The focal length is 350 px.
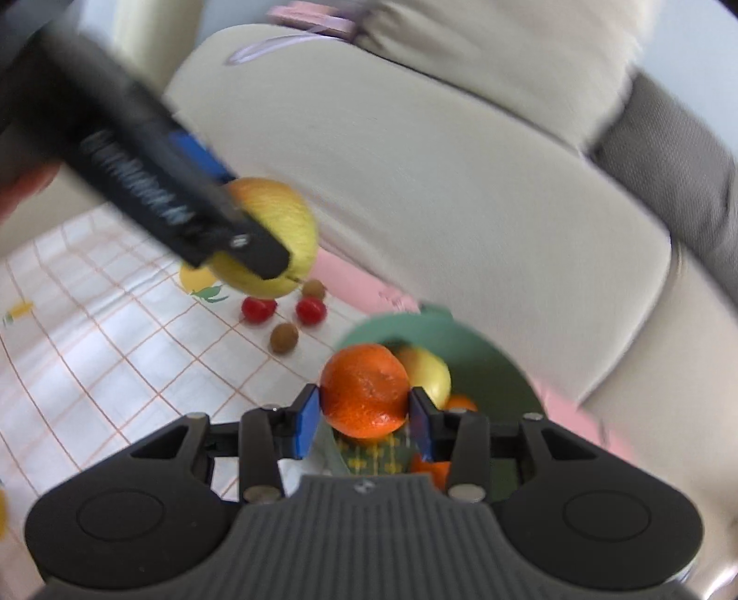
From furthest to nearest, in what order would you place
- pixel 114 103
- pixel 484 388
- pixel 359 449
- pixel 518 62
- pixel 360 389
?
pixel 518 62
pixel 484 388
pixel 359 449
pixel 360 389
pixel 114 103

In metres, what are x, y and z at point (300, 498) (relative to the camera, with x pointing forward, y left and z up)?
(0.052, 0.012, -0.034)

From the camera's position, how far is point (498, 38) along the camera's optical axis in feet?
1.214

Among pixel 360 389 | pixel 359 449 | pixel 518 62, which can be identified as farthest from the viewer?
pixel 518 62

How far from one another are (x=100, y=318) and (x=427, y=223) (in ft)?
1.322

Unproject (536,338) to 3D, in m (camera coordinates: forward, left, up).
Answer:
(0.443, -0.233, -0.052)

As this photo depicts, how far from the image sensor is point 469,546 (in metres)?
0.040

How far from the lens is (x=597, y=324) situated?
1.345 feet

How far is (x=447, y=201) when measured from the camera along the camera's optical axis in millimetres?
438

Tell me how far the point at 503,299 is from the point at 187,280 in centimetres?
39.0

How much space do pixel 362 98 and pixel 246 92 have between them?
21.2cm

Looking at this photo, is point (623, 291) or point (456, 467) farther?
point (623, 291)

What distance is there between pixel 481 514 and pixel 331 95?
1.756ft

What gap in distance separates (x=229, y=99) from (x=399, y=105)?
0.302m

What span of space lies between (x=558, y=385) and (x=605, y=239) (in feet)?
0.727

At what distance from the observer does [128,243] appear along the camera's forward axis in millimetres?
350

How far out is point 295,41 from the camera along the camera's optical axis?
18.30 inches

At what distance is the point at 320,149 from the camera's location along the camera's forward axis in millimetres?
473

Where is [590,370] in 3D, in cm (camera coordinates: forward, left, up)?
(42.8, -32.4, -10.1)

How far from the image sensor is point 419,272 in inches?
18.64

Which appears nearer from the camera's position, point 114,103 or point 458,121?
point 114,103

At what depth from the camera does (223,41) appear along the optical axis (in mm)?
494

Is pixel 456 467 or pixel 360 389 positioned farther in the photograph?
pixel 360 389
